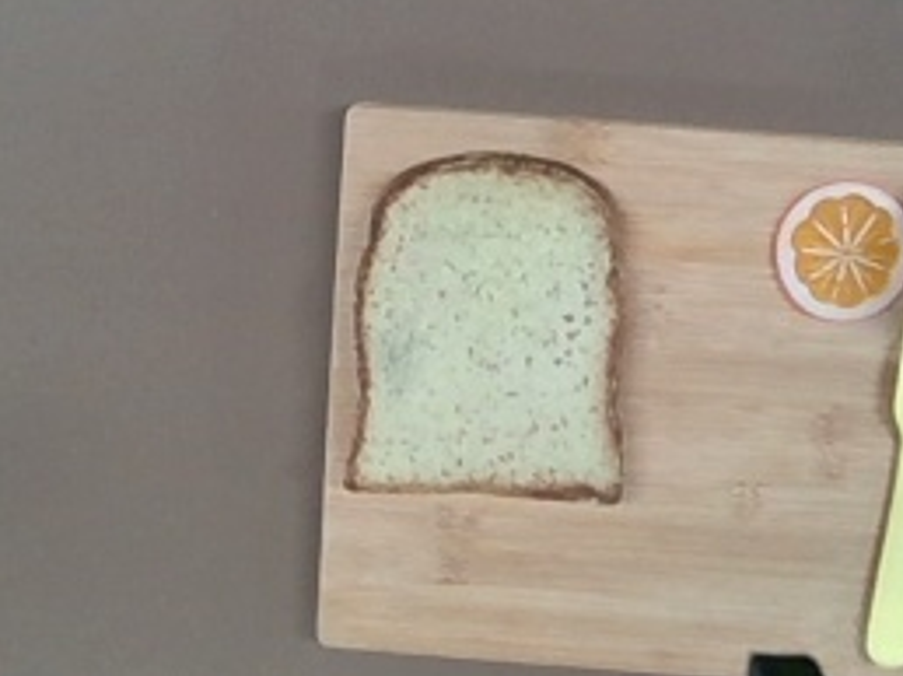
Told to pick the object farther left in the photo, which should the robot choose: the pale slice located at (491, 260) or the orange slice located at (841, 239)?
the pale slice
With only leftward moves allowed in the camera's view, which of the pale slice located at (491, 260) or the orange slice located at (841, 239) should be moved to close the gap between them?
the orange slice
